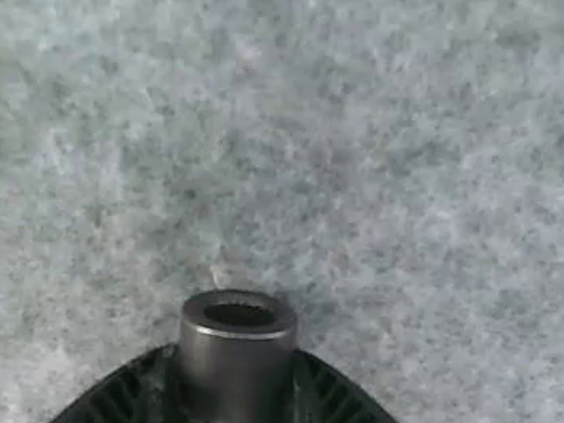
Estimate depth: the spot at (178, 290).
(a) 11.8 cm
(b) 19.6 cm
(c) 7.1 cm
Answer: a
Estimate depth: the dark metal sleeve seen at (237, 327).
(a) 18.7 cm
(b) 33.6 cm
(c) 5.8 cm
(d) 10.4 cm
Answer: d
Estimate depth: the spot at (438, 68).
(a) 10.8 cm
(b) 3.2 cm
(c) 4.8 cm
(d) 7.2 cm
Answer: a
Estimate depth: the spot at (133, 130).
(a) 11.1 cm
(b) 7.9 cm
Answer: a
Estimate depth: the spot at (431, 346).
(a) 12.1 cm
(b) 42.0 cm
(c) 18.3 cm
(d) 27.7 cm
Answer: a
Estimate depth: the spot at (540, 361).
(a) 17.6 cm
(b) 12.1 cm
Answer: b
